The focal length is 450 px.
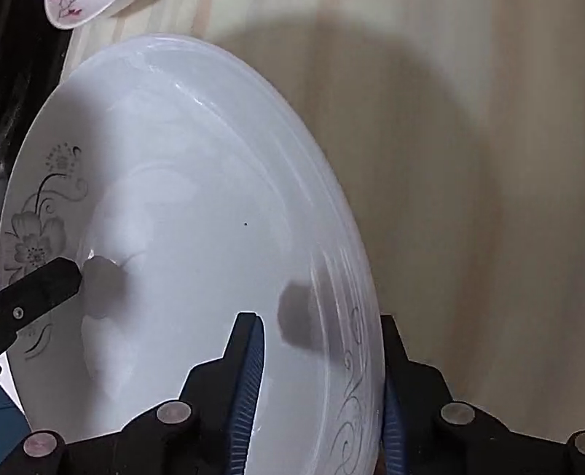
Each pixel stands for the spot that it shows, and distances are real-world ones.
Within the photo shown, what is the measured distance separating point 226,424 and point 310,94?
135 mm

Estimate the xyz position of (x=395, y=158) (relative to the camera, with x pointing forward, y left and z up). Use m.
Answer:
(0.152, -0.036, 0.027)

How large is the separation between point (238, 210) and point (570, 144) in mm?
108

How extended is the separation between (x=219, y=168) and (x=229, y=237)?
0.89 inches

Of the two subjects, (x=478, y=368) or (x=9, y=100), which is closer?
(x=478, y=368)

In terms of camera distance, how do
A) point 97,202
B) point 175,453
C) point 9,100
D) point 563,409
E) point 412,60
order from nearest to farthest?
point 175,453 → point 563,409 → point 412,60 → point 97,202 → point 9,100

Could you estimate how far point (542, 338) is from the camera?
12.3 cm

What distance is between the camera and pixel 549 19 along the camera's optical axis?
0.393 feet

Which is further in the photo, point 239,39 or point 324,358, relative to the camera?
point 239,39

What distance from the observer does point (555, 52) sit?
4.72 inches

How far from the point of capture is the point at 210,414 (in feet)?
0.251

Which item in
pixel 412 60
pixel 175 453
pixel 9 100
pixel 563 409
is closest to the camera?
pixel 175 453

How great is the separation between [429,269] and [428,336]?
0.023 metres

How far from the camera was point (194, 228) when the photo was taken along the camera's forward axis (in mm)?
152

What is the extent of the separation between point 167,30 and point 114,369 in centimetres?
18.1

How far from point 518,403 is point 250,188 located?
0.364ft

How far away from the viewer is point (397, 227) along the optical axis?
0.151 m

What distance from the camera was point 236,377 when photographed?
0.281ft

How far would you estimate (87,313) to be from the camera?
0.191m

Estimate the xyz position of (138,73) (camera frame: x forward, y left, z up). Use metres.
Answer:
(0.142, 0.054, 0.056)

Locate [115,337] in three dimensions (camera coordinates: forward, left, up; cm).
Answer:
(18.1, 7.7, -4.4)

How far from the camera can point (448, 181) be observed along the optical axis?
142 mm

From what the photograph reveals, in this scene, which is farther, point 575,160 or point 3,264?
point 3,264
